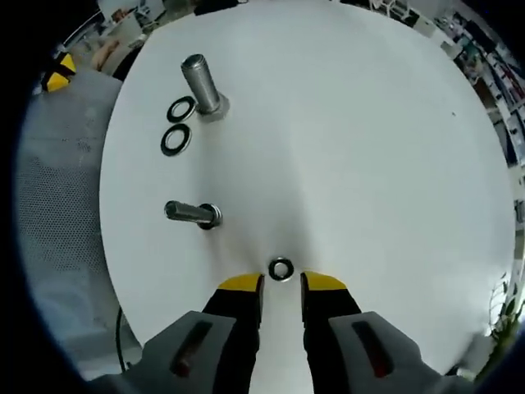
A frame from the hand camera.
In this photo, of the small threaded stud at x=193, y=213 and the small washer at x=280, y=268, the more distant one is the small washer.
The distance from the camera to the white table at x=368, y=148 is 15 cm.
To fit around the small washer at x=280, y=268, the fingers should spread 2 cm.
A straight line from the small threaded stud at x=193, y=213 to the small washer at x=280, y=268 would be 8 cm long.
